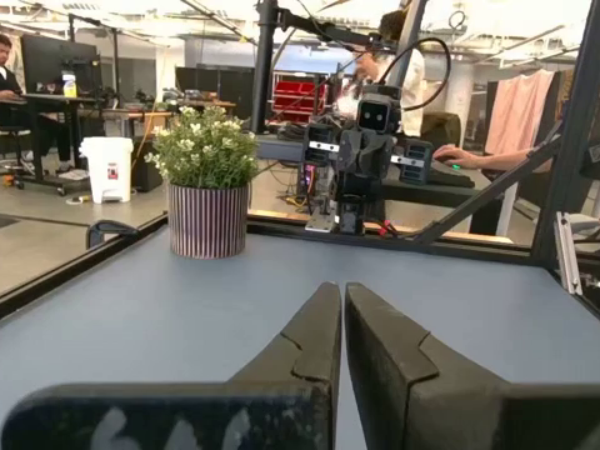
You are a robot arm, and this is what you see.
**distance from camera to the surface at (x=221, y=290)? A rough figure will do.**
Roughly 22 in

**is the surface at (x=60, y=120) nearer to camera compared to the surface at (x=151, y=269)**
Nope

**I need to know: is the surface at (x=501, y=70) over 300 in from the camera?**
Nope

